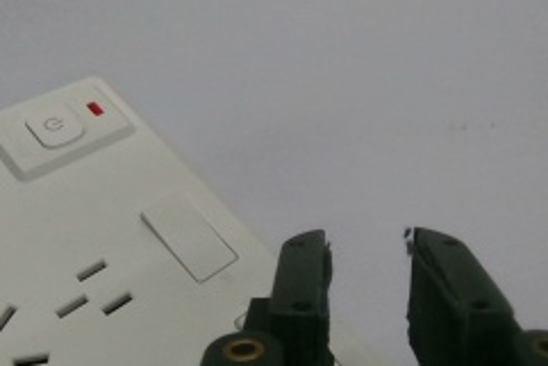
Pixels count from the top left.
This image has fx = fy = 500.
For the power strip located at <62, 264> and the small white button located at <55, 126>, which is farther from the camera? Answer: The small white button is more distant.
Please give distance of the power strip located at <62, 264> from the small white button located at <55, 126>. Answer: I'd say 5.0cm.
